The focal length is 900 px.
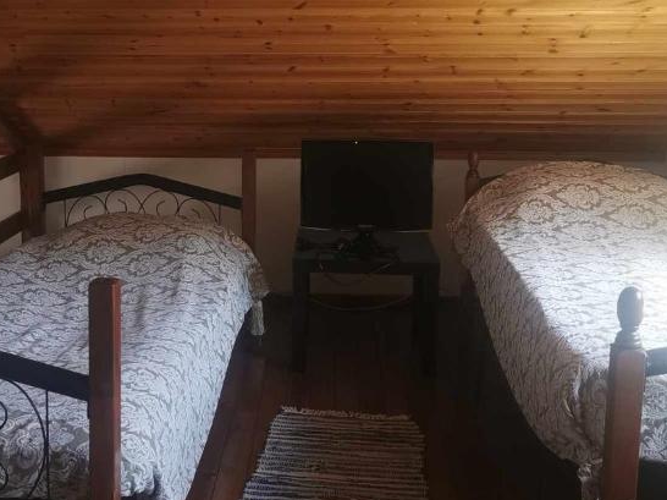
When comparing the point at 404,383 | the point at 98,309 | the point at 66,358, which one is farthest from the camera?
the point at 404,383

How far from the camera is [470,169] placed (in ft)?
14.4

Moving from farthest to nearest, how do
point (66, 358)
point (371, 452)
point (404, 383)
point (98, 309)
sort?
point (404, 383) → point (371, 452) → point (66, 358) → point (98, 309)

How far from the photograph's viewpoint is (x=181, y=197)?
483cm

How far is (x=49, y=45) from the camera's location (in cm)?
367

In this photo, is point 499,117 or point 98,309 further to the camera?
point 499,117

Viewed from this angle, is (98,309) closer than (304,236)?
Yes

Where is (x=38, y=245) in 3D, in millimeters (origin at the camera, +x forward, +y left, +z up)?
(3764, 1255, 20)

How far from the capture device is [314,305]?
482 cm

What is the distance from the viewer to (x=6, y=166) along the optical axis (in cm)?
437

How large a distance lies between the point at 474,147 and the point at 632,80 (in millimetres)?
890

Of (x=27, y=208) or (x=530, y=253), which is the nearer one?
(x=530, y=253)

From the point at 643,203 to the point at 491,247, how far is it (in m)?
0.76

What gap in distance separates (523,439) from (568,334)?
636mm

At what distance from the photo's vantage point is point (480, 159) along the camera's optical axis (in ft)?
15.4

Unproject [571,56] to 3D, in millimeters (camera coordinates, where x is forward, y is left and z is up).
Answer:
(3809, -1004, 820)

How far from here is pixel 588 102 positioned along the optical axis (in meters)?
4.23

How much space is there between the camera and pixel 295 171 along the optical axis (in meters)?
4.73

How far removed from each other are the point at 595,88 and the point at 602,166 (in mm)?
357

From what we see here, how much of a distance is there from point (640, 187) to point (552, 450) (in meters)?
1.85

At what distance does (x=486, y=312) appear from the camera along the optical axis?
11.4ft

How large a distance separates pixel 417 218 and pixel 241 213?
0.92 metres

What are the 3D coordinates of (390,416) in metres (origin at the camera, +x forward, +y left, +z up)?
(3.57, -0.22, -0.64)
